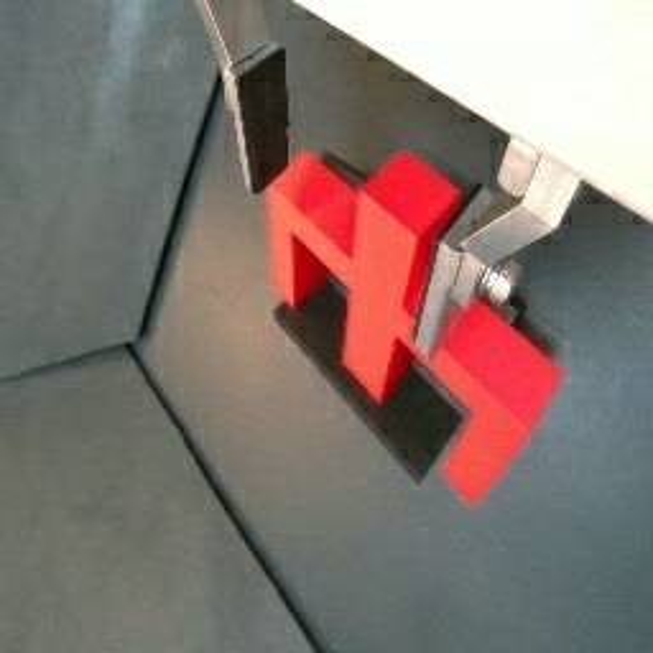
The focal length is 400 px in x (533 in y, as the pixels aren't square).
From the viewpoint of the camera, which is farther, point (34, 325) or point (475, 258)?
point (34, 325)

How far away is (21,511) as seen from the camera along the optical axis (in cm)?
33.7

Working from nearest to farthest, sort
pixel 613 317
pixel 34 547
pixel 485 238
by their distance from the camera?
pixel 485 238
pixel 613 317
pixel 34 547

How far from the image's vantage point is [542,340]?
0.212m

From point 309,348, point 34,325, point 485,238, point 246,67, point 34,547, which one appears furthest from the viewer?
point 34,325

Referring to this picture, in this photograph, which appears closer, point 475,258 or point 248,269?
point 475,258

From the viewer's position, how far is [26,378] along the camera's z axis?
39.2 cm

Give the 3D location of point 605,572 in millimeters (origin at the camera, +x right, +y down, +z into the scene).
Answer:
(146, 94, 201)

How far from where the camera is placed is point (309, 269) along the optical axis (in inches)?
9.94

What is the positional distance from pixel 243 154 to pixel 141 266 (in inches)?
9.69

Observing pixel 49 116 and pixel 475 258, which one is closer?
pixel 475 258

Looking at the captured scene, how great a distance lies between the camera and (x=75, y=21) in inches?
11.66

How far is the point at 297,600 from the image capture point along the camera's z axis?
30.8cm

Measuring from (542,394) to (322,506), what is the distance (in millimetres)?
177

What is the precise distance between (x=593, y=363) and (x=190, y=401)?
1.006 ft

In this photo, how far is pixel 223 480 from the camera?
345mm

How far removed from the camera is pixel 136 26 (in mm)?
300

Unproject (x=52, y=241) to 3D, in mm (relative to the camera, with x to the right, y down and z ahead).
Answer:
(-237, -57, 350)

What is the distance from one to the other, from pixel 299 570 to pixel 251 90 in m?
0.262

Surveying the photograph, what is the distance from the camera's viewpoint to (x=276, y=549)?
31.6 cm

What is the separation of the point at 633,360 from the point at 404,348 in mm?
110

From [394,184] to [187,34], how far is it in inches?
9.05

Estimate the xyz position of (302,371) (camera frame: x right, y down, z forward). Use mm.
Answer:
(-13, 25, 296)
